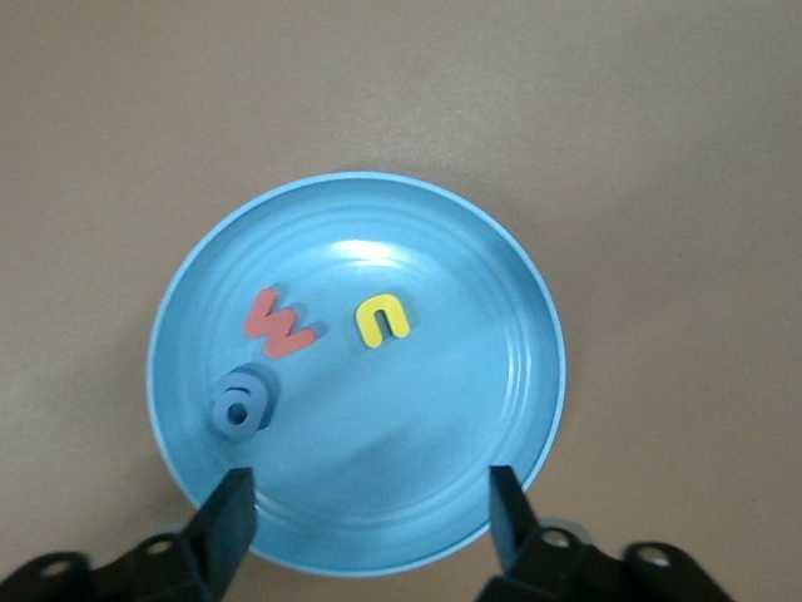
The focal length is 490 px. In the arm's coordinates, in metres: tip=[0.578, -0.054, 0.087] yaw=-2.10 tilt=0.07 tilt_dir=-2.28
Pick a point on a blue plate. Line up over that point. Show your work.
Blue plate: pixel (374, 452)
Spot straight below the gripper: (369, 397)
Error right in the picture ~ 0.002 m
Error up in the picture ~ -0.029 m
Picture right, in the arm's axes = (cos(yaw), sin(yaw)) = (cos(-2.10), sin(-2.10)) = (-0.505, -0.863)
Picture up, in the arm's axes = (-sin(yaw), cos(yaw)) = (0.863, -0.505)
Move = error right * picture right + error up * picture up = 0.002 * (-0.505, -0.863) + (-0.029) * (0.863, -0.505) = (-0.026, 0.013) m
Goal = tip + move = (0.578, -0.054) + (-0.026, 0.013) = (0.552, -0.041) m
Distance to move = sqrt((-0.026)**2 + 0.013**2) = 0.029 m
Lined up before moving (within 0.02 m)? 0.029 >= 0.02, so no
